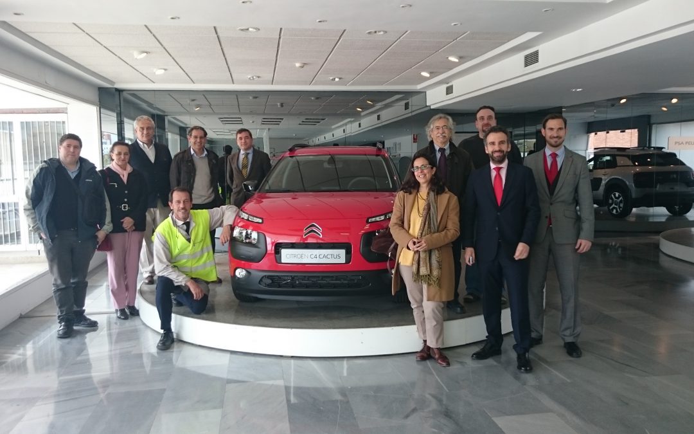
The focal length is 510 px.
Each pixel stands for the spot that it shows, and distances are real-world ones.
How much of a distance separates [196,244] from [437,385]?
1.93 meters

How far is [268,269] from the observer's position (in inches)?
134

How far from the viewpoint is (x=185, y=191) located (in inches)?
141

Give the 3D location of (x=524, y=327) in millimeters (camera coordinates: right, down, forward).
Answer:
(1107, 691, 3158)

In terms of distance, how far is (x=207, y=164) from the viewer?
15.6 ft

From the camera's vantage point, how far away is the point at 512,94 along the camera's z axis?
29.0 ft

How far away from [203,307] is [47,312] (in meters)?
1.88

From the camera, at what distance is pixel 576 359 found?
3312 millimetres

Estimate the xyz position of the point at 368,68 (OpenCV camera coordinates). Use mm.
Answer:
(349, -2404, 8180)

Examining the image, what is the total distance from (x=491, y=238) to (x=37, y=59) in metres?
6.46

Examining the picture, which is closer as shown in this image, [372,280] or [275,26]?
[372,280]

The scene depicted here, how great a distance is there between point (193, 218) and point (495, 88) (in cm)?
607

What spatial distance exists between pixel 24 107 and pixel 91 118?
2144 mm

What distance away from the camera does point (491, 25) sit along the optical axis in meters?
5.42

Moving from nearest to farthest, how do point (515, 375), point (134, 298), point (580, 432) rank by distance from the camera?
point (580, 432) → point (515, 375) → point (134, 298)

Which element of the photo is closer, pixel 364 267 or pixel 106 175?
pixel 364 267

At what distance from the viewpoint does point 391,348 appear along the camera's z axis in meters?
3.37

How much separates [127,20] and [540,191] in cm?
420

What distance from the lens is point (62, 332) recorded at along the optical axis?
3.85 m

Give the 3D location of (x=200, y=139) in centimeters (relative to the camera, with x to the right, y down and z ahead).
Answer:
(-136, -72, 467)

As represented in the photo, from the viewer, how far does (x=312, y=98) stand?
10.3 meters

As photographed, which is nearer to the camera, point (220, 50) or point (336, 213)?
point (336, 213)

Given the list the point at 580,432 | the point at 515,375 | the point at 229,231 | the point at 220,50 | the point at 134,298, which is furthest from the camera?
the point at 220,50
